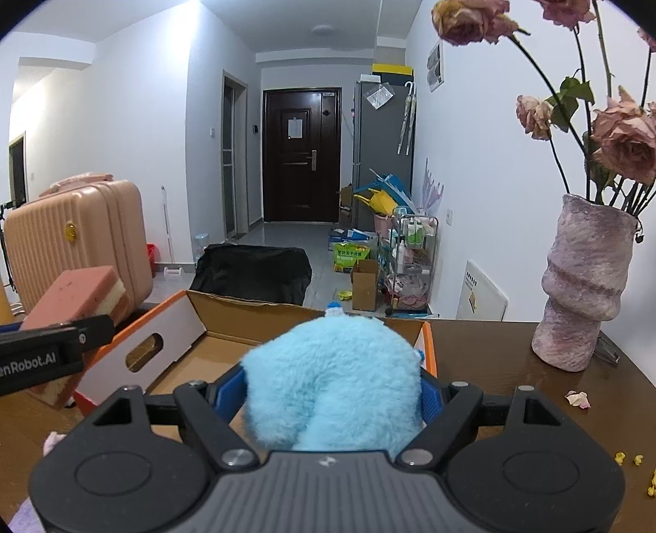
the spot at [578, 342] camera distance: 0.32m
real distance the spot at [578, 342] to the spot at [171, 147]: 2.86m
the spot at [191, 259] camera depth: 2.61m
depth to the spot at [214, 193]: 2.93m
